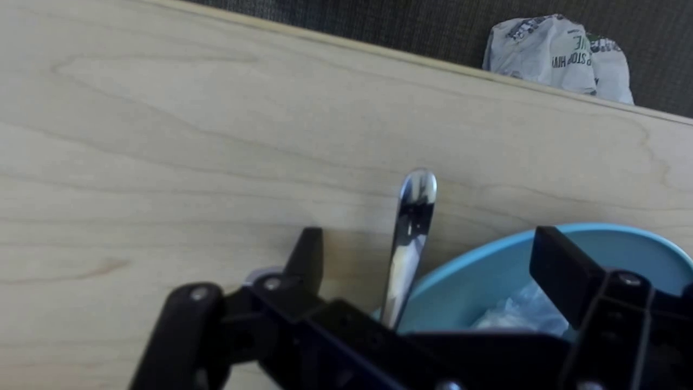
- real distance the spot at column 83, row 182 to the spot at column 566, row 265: 16.2 centimetres
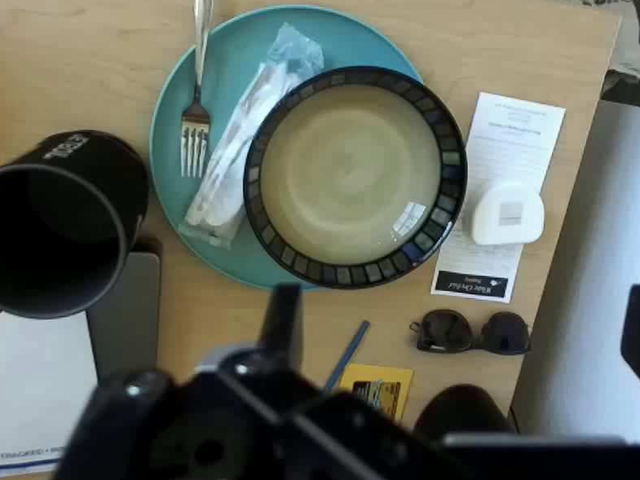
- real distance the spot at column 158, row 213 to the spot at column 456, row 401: 37.9 centimetres
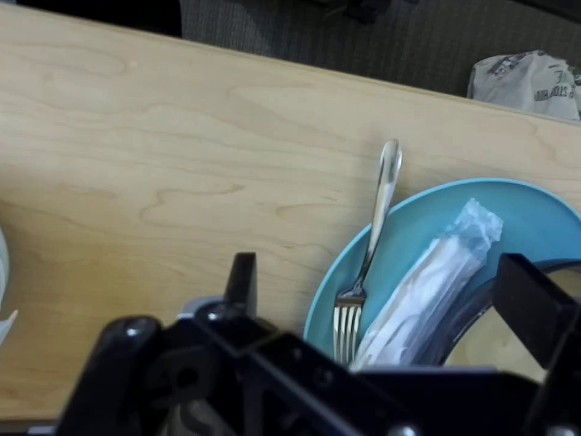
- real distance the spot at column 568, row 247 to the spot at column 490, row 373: 33.1 centimetres
